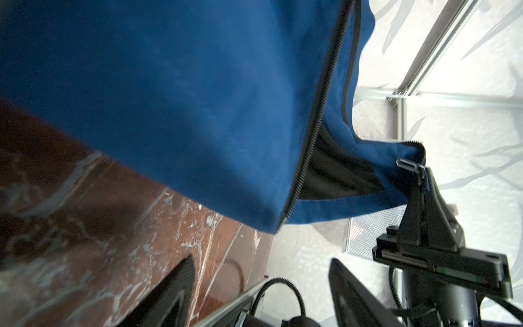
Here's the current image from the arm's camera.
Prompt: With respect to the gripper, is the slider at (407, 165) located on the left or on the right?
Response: The slider at (407, 165) lies to the gripper's right.

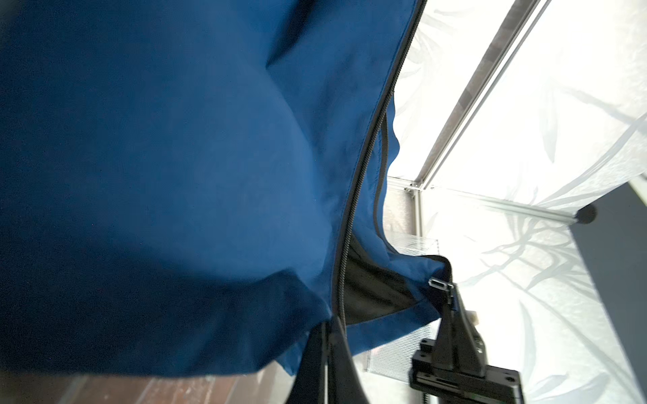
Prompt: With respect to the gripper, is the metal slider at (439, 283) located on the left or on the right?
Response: The metal slider at (439, 283) lies to the gripper's right.

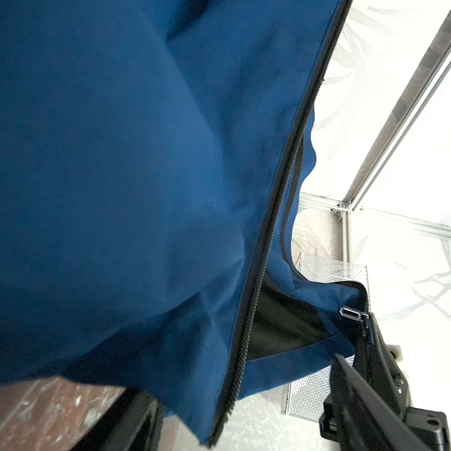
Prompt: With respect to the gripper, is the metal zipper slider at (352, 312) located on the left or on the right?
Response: The metal zipper slider at (352, 312) lies to the gripper's right.

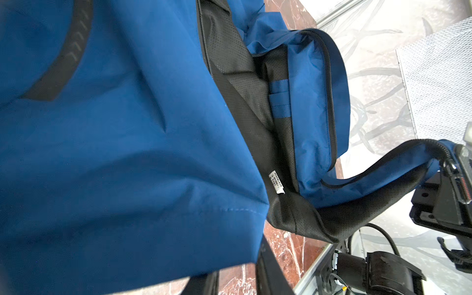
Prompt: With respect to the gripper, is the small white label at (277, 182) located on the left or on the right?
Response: The small white label at (277, 182) lies to the gripper's right.

